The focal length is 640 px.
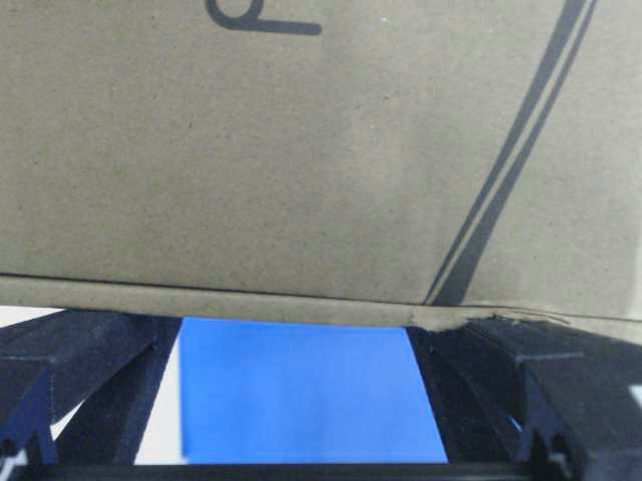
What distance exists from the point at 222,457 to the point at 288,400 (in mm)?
54

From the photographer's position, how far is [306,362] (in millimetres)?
371

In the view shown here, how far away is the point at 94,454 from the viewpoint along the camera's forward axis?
116 mm

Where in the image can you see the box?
(301, 150)

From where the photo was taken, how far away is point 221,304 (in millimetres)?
119

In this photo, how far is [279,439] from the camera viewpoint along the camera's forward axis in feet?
1.23

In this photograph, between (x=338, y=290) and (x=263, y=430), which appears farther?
(x=263, y=430)

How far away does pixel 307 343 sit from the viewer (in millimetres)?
371

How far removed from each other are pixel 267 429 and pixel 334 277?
0.28 metres

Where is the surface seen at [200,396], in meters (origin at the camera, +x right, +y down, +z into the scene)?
(-0.065, 0.095, 0.378)

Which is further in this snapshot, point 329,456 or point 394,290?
point 329,456

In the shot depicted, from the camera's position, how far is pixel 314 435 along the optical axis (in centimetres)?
37.3

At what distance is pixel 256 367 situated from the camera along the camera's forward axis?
1.229 ft

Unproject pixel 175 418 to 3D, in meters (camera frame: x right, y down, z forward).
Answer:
(-0.080, 0.109, 0.380)

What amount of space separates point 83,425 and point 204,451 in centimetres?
27.6

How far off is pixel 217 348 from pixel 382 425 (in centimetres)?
10.6

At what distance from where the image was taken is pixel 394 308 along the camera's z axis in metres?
0.12
